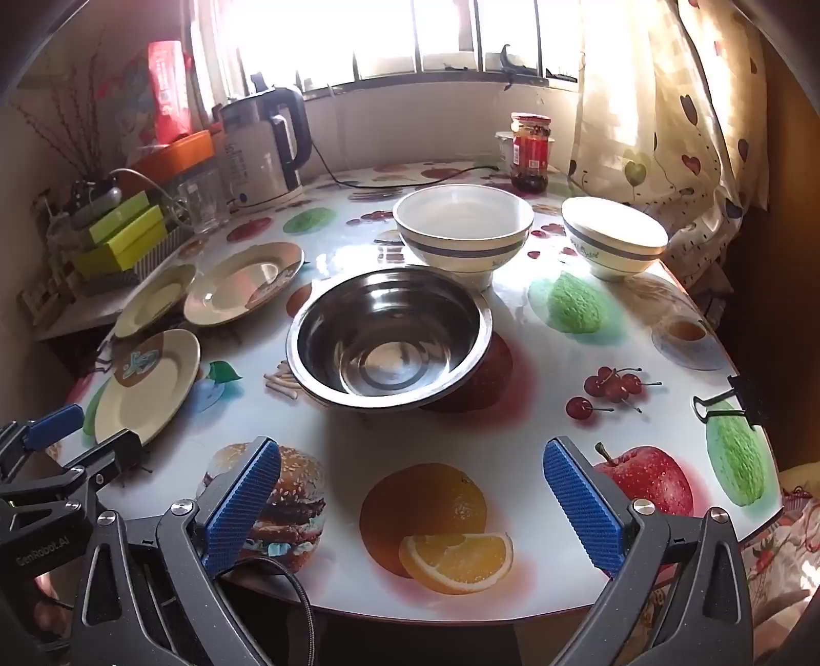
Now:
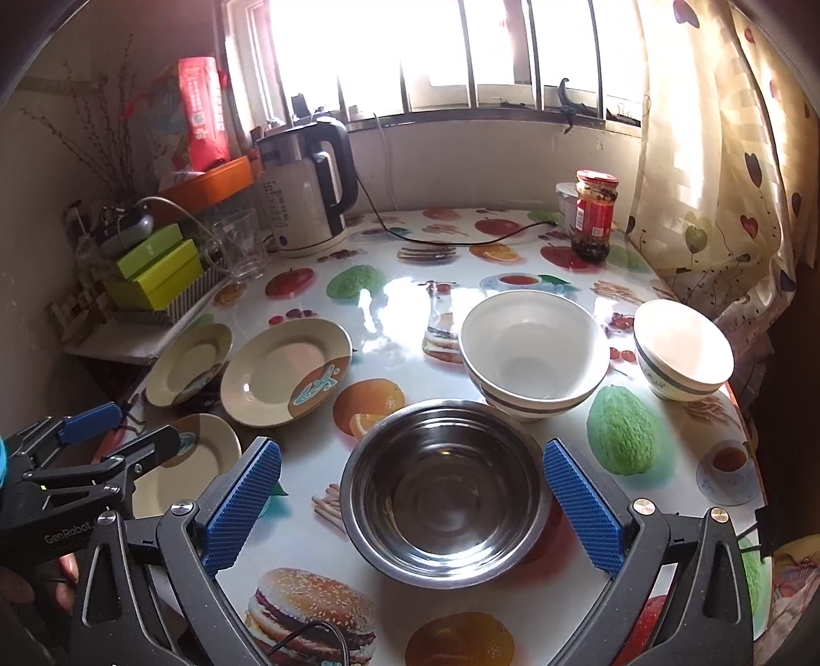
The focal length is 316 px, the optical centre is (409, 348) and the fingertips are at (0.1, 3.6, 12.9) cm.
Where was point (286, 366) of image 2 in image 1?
[245, 280]
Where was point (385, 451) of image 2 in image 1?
[332, 310]
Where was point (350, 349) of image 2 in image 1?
[303, 257]
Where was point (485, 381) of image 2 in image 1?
[418, 233]
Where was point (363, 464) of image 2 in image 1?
[309, 319]
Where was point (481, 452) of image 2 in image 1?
[425, 309]
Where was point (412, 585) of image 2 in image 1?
[360, 407]
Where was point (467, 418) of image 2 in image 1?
[409, 278]
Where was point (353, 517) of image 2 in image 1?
[299, 362]
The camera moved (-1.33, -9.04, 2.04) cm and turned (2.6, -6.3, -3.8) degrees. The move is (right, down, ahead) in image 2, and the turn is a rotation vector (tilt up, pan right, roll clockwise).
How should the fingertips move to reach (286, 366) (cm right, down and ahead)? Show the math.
In image 1: (245, 280)
Lens distortion: too large to triangulate
Estimated depth ≈ 31.7 cm
Right of the camera ≈ -13.1 cm
Down from the camera ≈ 1.9 cm
From the fingertips = (right, down, depth) - fingertips = (-13.1, 1.9, 31.7) - (0.1, 3.6, 12.9) = (-13.2, -1.7, 18.8) cm
Between the fingers? no
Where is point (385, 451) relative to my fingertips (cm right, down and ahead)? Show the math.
In image 1: (332, 310)
Lens distortion: small
Corrected for the turn = (332, 310) rotated by (-2.6, 6.3, 3.8) degrees = (370, 321)
Shift in y = 321 - 451 = -130 px
Pixels from centre = 321 - 348 = -27 px
Depth = (focal length × move down - pixels from centre × move ahead) / shift = (316 × (-9.04) - (-27) × 2.04) / (-130) = (-2856.64 - (-55.08)) / (-130) = -2801.56 / (-130) = 21.6 cm
Right of the camera ≈ -1.7 cm
Down from the camera ≈ 7.3 cm
From the fingertips = (right, down, depth) - fingertips = (-1.7, 7.3, 21.6) - (0.1, 3.6, 12.9) = (-1.8, 3.7, 8.7) cm
Between the fingers? no
